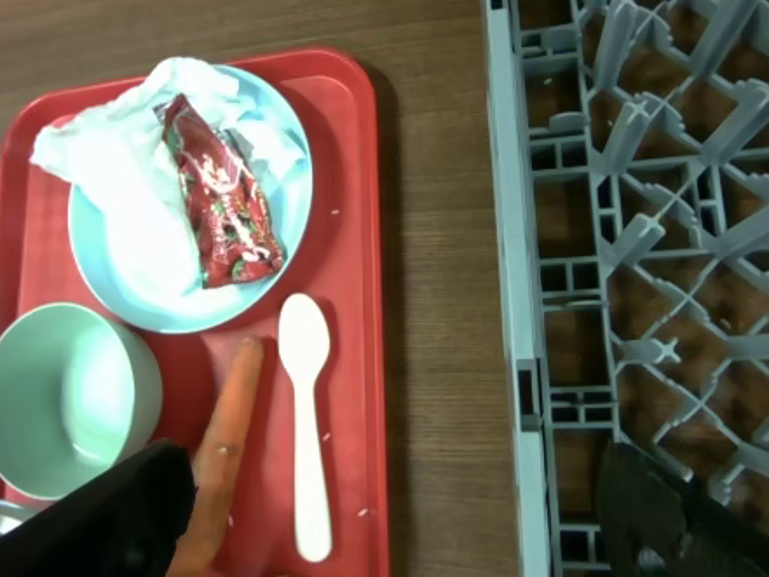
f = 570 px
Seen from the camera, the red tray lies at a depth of 15 inches.
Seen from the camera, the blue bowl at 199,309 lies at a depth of 15 inches.
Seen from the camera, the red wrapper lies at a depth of 15 inches.
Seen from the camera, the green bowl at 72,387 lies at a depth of 16 inches.
